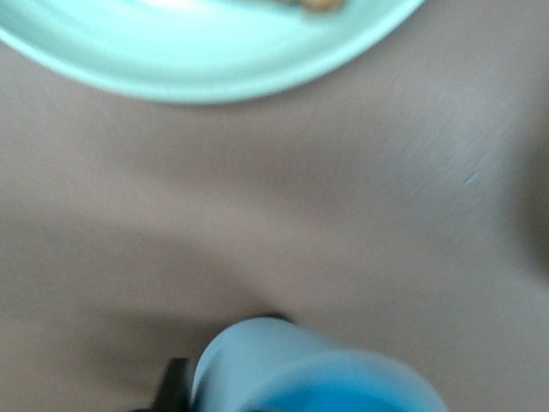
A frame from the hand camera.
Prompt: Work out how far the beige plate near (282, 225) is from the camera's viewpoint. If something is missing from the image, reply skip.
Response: skip

Prompt: Find the cup and give the pixel. If something is missing from the image, reply skip.
Response: (329, 409)

